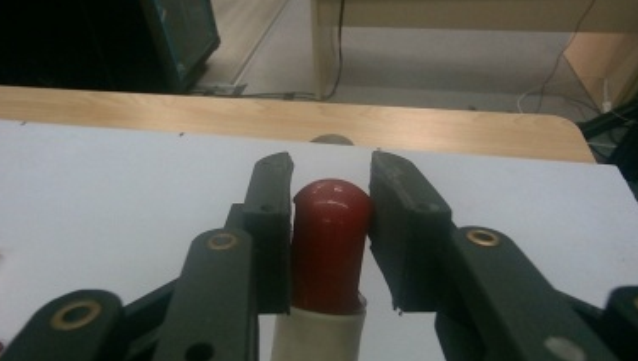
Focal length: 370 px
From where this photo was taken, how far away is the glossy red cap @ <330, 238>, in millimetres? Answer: About 90 millimetres
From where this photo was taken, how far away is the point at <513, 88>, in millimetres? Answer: About 1627 millimetres
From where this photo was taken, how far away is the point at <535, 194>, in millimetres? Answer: About 298 millimetres
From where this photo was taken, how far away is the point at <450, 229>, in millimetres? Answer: About 77 millimetres
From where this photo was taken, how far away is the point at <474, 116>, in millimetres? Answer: About 403 millimetres
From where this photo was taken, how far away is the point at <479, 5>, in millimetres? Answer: About 1277 millimetres
